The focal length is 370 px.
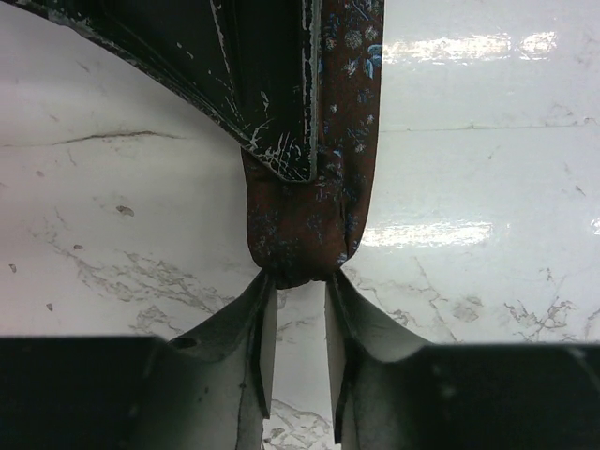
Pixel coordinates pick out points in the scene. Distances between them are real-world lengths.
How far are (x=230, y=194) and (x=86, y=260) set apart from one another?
0.233 ft

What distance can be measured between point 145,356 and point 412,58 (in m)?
0.140

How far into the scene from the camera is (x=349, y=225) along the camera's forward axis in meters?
0.142

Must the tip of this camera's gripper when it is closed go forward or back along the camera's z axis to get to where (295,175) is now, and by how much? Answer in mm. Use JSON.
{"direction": "back", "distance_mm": 19}

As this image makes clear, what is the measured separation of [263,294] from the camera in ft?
0.371

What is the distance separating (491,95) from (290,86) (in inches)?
3.36

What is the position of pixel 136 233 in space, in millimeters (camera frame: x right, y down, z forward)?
(-72, 3, 157)

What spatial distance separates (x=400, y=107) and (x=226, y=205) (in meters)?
0.081

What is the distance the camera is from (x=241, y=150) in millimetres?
149

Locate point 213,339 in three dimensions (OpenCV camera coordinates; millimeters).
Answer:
(-19, 23, 76)

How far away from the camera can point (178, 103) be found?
144 millimetres

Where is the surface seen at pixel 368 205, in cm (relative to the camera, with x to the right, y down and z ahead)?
(2.5, -0.8, 14.5)

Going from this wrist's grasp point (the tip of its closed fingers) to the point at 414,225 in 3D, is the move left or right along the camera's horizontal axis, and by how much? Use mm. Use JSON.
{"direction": "right", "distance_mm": 48}

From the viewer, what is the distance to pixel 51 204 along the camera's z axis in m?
0.155

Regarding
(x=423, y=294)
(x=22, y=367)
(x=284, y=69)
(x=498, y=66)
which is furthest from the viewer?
(x=423, y=294)

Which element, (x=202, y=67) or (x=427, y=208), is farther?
(x=427, y=208)

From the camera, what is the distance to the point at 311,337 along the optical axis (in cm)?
16.8

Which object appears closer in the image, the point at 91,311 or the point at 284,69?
the point at 284,69

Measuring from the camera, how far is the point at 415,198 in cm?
15.3

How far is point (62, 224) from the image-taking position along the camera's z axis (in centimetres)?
15.7

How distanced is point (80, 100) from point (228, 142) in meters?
0.061

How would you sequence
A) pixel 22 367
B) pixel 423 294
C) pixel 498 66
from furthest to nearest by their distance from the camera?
pixel 423 294
pixel 498 66
pixel 22 367

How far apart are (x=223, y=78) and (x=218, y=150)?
4.5 centimetres

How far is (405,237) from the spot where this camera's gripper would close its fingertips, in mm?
47

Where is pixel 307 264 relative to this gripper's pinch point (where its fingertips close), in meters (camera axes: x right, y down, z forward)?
(0.002, -0.005, -0.019)

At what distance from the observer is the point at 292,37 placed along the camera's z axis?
97 millimetres

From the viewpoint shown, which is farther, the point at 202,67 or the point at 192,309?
the point at 192,309
